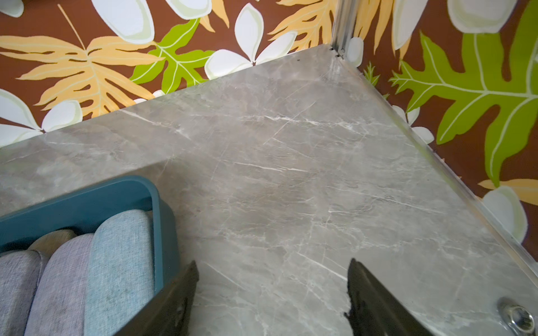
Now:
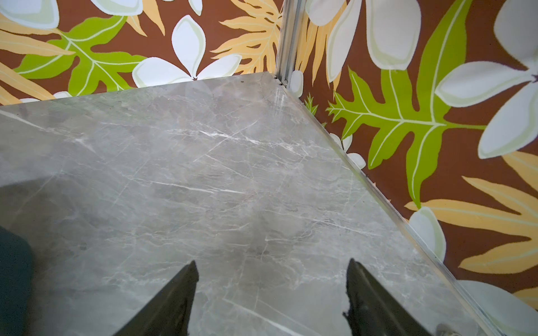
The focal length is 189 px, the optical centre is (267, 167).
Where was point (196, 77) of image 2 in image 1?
[255, 61]
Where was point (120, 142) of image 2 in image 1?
[206, 131]
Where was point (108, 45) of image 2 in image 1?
[187, 46]
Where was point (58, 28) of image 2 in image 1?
[154, 40]
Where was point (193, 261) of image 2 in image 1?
[273, 224]
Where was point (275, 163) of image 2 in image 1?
[335, 143]
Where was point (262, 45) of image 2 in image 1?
[318, 16]
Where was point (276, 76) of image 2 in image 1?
[333, 47]
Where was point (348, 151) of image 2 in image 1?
[413, 125]
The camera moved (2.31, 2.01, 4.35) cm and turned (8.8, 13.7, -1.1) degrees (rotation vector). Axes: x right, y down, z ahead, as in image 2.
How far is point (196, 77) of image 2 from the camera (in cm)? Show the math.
Same point in image 1: (255, 61)
Lens distortion: small, but non-square pixels can throw off triangulation
Depth ≈ 43.4 cm
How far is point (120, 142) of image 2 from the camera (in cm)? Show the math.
Same point in image 1: (206, 131)
Lens distortion: small
With the camera's turn undone = (206, 131) rotated by (-8.8, -13.7, 1.1) degrees = (153, 156)
Shift in x = 153 - 120 = 33 px
Pixels from centre = 153 - 267 = -114 px
Depth = (focal length · move right - pixels from centre · move ahead) / shift = (189 · 2.31 - (-114) · 4.35) / 33 = (436.59 - (-495.9)) / 33 = 932.49 / 33 = 28.3 cm
